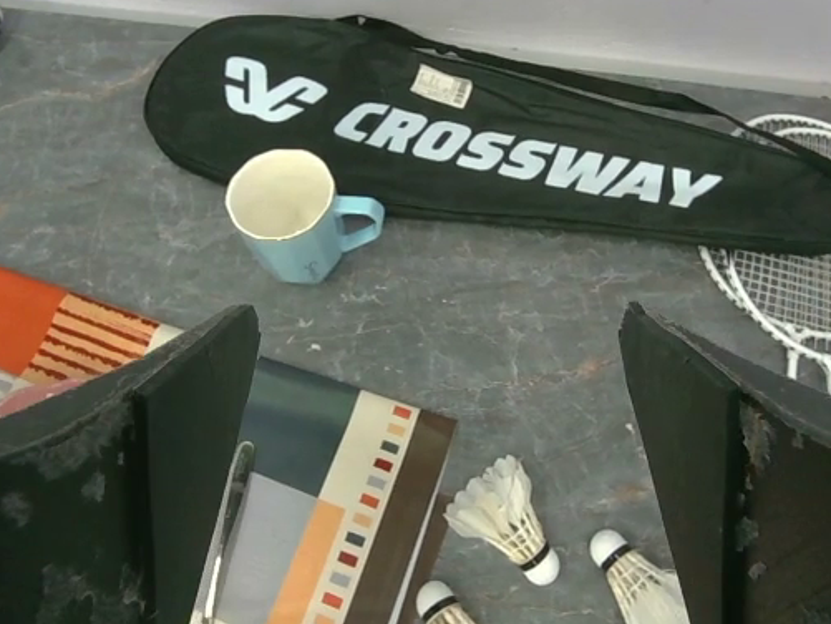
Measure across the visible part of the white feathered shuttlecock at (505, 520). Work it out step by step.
True span: about 8.8 cm
Endpoints: (473, 479), (552, 579)
Span in the image = sqrt((552 - 473)^2 + (579 - 479)^2) = 127 px
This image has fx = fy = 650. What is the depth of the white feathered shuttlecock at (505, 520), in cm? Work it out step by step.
Depth = focal length * true span / span in the image = 650 * 8.8 / 127 = 45.0 cm
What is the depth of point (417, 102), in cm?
67.2
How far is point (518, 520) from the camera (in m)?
0.448
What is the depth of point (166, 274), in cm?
58.8
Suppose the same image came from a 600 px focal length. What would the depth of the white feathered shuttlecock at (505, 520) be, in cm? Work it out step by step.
Depth = focal length * true span / span in the image = 600 * 8.8 / 127 = 41.6 cm
